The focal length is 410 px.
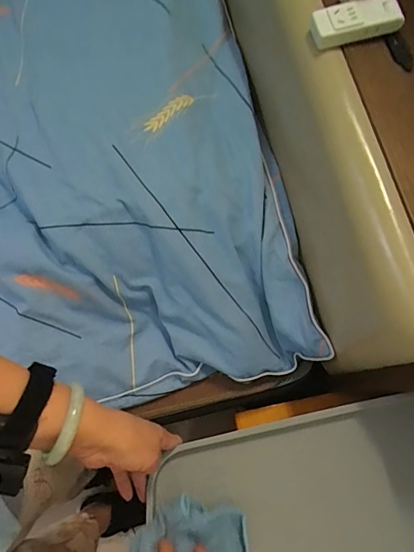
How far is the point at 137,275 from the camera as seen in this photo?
1.969 feet

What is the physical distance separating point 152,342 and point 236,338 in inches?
5.09

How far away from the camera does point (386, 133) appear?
405 mm

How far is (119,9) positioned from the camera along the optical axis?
0.663m

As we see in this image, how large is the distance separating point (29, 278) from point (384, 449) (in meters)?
0.532

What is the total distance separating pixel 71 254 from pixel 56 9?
0.430 m

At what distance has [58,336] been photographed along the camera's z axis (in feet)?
2.022

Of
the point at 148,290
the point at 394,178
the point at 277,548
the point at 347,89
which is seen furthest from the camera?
the point at 148,290

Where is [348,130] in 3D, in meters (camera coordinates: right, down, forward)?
(0.152, -0.157, 0.439)

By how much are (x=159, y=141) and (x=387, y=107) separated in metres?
0.300

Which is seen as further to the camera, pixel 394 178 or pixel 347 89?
pixel 347 89

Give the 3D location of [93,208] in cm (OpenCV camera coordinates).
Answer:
(-15.8, -9.4, 57.7)

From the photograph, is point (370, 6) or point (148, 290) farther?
point (148, 290)

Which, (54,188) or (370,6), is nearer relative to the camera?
(370,6)

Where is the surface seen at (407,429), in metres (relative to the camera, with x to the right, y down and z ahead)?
(0.249, 0.190, 0.518)

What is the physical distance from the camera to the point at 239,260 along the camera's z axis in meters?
0.594

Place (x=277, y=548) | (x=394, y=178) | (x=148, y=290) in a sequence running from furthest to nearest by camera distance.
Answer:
1. (x=148, y=290)
2. (x=277, y=548)
3. (x=394, y=178)

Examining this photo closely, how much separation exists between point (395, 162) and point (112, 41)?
1.620 ft

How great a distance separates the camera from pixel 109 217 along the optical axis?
57.6 centimetres

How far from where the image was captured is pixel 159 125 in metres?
0.593

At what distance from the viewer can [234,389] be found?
647 mm

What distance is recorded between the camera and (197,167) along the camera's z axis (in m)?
0.587

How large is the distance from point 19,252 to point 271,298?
1.233 feet
